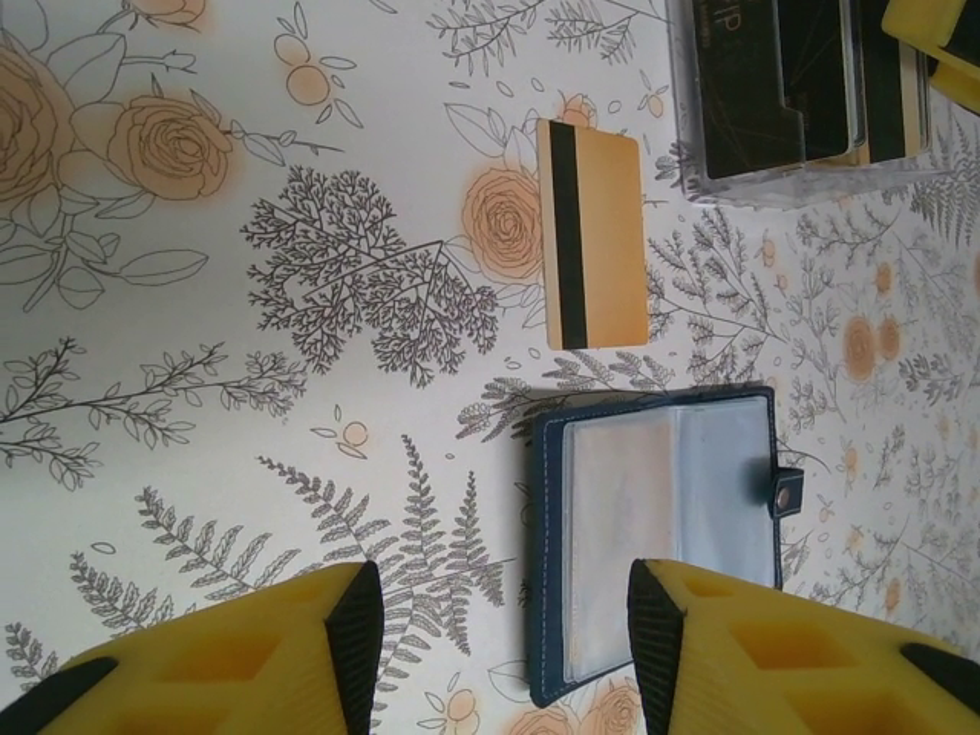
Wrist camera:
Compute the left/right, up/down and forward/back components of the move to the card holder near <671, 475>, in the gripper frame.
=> Go 0.070 m to the right, 0.074 m down and 0.131 m forward.
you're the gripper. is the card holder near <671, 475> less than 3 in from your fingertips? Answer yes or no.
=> no
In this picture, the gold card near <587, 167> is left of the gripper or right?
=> Should be right.
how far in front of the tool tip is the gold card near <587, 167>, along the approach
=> 0.174 m in the pointing direction.
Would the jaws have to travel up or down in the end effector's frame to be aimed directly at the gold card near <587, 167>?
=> In the tool frame, pointing straight at the gold card near <587, 167> requires the gripper to move up.
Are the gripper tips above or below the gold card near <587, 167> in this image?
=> In the image, the gripper tips are below the gold card near <587, 167>.
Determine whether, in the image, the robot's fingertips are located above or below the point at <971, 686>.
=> The robot's fingertips appear above the point at <971, 686> in the image.
